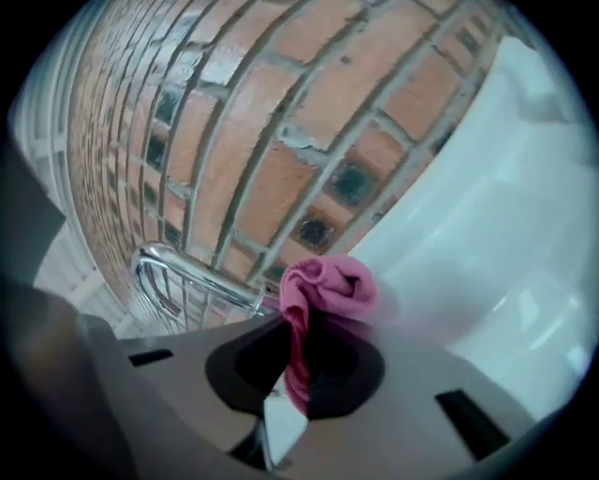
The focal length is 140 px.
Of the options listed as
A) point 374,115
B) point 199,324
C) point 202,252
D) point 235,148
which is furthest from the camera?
point 199,324

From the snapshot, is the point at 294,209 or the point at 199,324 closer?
the point at 294,209

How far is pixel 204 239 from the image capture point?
0.185 metres

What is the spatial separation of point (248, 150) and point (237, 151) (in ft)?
0.042

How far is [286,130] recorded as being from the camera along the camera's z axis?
0.360 feet

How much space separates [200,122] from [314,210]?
16.1cm

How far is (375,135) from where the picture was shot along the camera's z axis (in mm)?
100

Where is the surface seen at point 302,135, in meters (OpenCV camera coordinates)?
(0.004, -0.092, 0.110)

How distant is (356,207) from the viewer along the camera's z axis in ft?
0.441

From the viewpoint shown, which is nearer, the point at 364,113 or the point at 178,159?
the point at 364,113

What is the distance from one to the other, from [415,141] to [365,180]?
0.209ft

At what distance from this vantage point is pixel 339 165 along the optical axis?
11.8 cm

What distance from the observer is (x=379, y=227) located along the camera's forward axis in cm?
13.6

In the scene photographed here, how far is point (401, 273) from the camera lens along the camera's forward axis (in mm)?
116

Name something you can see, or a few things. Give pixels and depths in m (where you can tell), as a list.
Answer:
- curved spout (186, 273): 0.108 m
- cloth (328, 287)

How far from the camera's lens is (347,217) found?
0.460ft

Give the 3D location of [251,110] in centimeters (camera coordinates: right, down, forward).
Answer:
(-4.4, -12.1, 10.2)
